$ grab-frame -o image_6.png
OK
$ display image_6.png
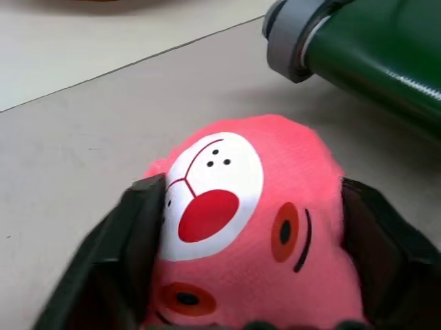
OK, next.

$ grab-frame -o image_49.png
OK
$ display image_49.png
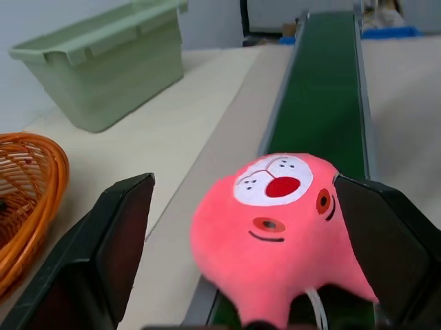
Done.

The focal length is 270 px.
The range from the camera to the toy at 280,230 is 13.9 cm.
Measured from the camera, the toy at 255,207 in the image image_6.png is 7.5 cm away.
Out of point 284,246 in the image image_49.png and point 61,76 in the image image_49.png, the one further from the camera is point 61,76 in the image image_49.png.
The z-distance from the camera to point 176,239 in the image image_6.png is 8.0 cm.
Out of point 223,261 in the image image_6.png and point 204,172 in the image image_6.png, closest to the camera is point 223,261 in the image image_6.png.
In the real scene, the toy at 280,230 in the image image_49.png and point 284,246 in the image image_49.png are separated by 0.8 cm, point to point.
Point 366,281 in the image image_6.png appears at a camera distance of 7.0 cm.
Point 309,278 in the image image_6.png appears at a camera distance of 7.0 cm.
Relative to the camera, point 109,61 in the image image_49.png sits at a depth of 43.9 cm.
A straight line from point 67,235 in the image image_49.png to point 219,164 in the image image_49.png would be 29.2 cm long.
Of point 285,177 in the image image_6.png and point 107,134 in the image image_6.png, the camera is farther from point 107,134 in the image image_6.png.
